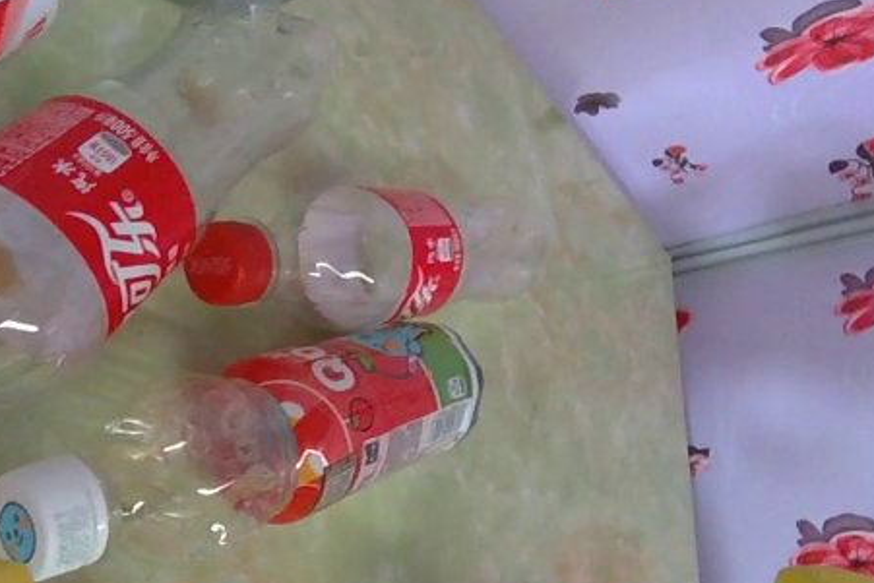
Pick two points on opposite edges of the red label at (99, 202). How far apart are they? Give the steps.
True size ≈ 5.5 cm
Endpoints: (18, 121), (167, 271)
Apparent size = sqrt((167 - 18)^2 + (271 - 121)^2) = 211 px
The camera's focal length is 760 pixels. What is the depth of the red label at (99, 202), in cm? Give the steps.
Distance = focal length * true size / apparent size = 760 * 5.5 / 211 = 19.8 cm
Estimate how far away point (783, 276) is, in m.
0.876
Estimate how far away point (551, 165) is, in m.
0.641
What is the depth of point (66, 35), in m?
0.273
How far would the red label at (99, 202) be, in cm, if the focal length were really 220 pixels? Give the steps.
Distance = focal length * true size / apparent size = 220 * 5.5 / 211 = 5.7 cm
